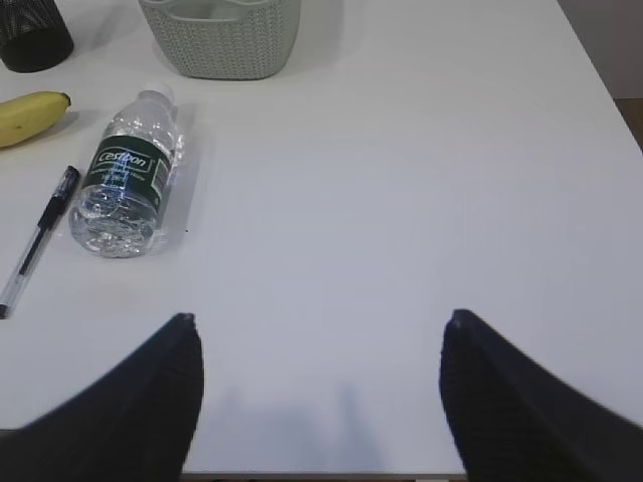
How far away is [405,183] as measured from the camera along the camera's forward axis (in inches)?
17.09

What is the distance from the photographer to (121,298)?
0.38m

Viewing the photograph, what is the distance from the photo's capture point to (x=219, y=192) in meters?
0.44

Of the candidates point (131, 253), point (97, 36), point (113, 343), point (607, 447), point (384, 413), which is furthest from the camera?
point (97, 36)

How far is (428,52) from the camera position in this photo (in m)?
0.55

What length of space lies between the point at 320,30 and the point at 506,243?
348mm

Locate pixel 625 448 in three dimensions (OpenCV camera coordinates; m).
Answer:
(0.040, 0.030, 0.065)

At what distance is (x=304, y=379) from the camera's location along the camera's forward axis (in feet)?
1.09

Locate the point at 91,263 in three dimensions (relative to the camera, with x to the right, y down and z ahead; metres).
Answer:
(-0.184, 0.033, 0.396)

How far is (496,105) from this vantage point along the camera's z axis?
491mm

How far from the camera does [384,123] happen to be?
0.48 meters

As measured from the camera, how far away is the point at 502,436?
0.08m

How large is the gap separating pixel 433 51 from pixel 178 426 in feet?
1.74

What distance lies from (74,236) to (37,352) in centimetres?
8.6

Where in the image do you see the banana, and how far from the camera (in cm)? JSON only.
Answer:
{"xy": [30, 114], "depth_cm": 46.0}

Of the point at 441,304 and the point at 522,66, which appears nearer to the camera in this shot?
the point at 441,304

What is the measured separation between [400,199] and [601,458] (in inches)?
14.39

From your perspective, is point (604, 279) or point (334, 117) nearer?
point (604, 279)
